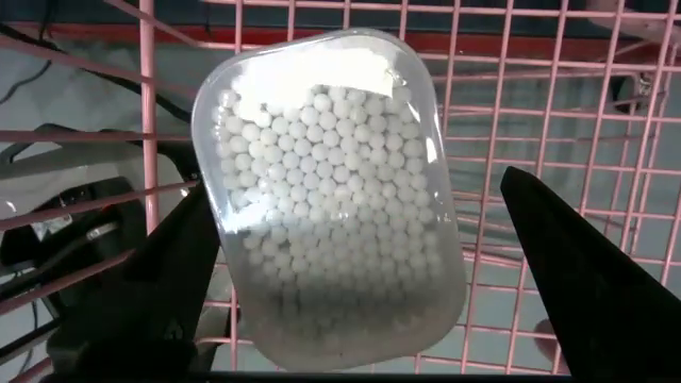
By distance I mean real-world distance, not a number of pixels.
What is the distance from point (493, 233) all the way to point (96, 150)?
0.805 metres

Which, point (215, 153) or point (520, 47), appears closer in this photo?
point (215, 153)

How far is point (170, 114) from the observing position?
793mm

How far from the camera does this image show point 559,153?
74.6 centimetres

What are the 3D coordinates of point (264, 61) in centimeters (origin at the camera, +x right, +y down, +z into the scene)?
(-2.4, -4.3, 11.4)

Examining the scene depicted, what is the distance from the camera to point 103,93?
852mm

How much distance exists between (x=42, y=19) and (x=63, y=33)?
44 millimetres

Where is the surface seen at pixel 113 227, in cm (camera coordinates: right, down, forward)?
(-43.6, 7.0, 67.3)

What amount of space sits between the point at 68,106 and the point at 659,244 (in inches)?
57.12

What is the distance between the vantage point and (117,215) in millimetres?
666

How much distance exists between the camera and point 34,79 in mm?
908

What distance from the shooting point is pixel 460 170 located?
0.768 metres

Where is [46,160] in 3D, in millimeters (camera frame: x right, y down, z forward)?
(-542, -58, 642)

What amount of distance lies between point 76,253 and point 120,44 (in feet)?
1.600

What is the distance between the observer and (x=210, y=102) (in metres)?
0.114

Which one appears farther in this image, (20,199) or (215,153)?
(20,199)

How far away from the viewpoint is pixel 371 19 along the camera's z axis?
63.4 cm

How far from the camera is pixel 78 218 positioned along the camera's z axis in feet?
2.235

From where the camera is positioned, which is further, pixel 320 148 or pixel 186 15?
pixel 186 15

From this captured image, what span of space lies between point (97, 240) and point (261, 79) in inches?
28.59

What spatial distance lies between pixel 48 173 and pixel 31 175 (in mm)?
37
